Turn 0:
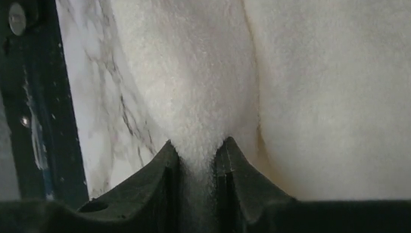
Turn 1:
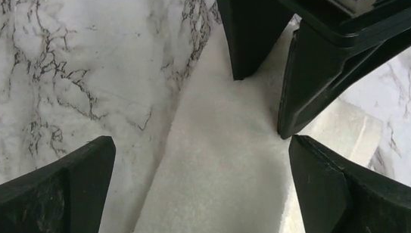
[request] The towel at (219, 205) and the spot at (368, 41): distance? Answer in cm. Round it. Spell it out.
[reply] thirteen centimetres
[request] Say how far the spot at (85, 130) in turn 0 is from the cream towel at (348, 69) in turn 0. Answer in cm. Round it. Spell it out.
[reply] twenty-two centimetres
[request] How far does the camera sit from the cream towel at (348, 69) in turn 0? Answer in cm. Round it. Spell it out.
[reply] thirteen centimetres
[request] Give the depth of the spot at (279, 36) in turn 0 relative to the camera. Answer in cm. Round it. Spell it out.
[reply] fourteen centimetres
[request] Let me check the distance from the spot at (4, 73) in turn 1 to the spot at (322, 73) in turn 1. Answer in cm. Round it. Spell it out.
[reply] sixteen centimetres
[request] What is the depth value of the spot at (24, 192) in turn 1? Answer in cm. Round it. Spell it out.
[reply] nine centimetres
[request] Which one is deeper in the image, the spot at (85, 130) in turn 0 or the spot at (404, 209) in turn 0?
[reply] the spot at (85, 130) in turn 0
